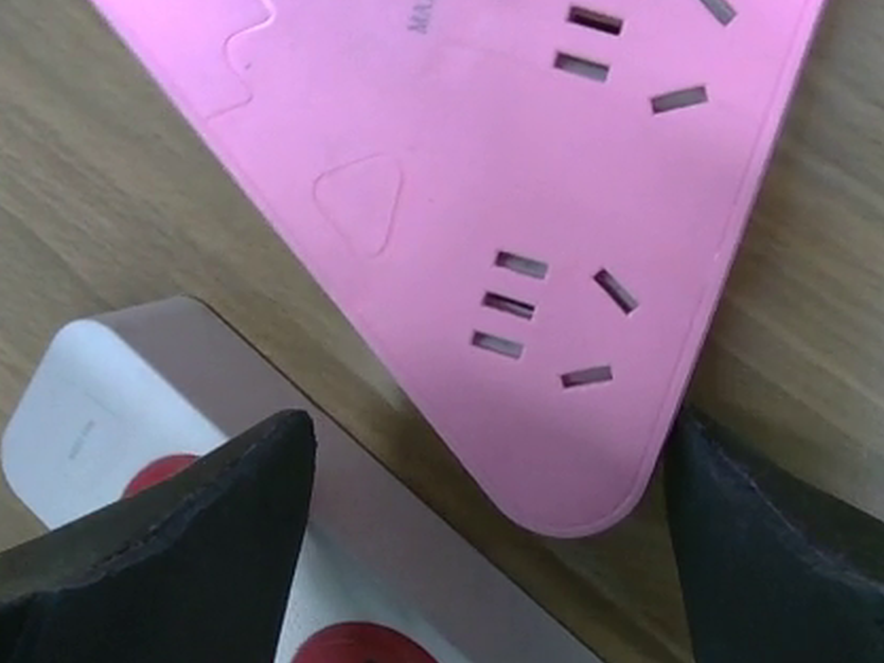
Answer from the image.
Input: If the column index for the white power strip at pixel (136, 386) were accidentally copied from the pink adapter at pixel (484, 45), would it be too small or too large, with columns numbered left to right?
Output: too large
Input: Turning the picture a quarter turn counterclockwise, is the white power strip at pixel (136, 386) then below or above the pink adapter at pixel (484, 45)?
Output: below
